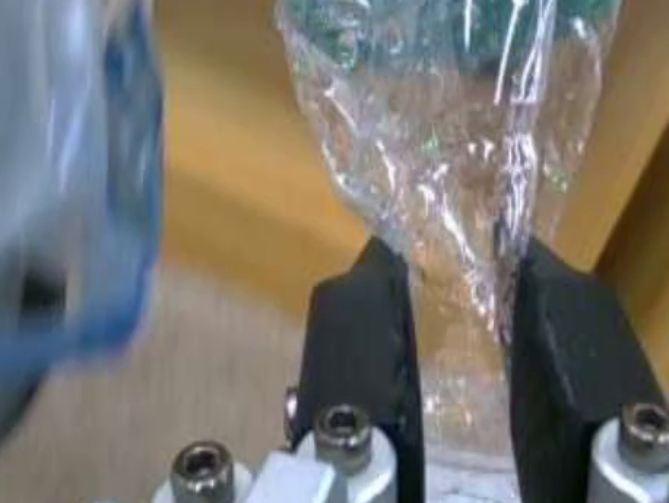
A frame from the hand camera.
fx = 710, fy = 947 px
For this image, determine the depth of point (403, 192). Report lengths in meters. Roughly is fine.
0.12 meters.
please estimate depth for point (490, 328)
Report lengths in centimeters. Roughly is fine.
12 centimeters.
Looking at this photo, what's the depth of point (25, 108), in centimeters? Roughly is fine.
18 centimeters.
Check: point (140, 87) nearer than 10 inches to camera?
Yes.
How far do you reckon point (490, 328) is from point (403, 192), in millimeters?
22 millimeters.
